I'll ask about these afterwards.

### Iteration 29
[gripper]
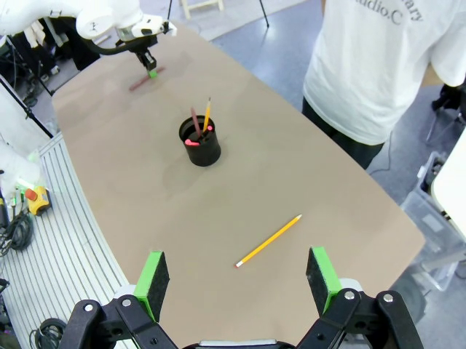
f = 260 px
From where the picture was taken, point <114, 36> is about 250.4 cm away.

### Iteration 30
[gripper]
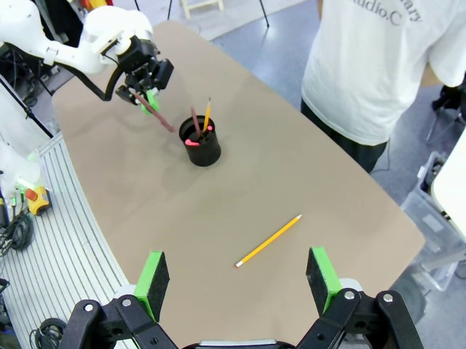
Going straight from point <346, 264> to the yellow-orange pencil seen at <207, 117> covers 44.1 cm.
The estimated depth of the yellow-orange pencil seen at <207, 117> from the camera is 56.9 cm.
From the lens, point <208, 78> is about 76.8 cm away.
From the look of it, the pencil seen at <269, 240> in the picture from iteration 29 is 54.5 cm from the camera.
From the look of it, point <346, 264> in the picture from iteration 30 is 50.9 cm from the camera.

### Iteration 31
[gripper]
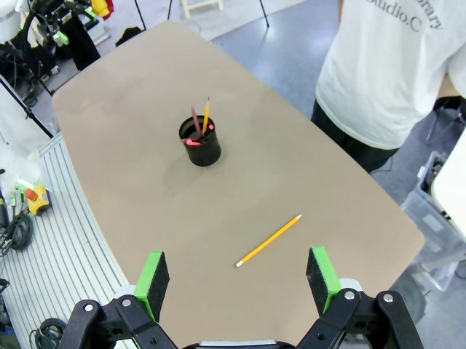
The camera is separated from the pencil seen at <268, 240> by 54.5 cm.
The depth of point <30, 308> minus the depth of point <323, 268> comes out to 52.8 cm.
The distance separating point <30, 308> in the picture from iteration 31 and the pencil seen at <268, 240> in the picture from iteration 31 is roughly 84.3 cm.
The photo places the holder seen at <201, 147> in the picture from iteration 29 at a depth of 55.9 cm.
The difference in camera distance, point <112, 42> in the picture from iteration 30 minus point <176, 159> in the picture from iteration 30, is -22.0 cm.
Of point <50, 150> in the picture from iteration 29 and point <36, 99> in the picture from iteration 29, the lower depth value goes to point <50, 150> in the picture from iteration 29.
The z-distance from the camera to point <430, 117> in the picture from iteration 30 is 169.6 cm.
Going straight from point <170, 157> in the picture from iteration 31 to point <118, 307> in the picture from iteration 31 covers 59.1 cm.
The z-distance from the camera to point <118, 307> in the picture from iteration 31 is 9.3 cm.
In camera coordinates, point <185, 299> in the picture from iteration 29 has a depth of 51.6 cm.
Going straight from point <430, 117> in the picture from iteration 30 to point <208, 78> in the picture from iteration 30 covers 194.4 cm.
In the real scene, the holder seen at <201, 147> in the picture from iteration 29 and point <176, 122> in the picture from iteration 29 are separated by 19.6 cm, point to point.
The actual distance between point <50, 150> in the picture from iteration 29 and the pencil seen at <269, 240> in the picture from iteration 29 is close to 94.7 cm.
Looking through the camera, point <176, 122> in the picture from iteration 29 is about 70.9 cm away.
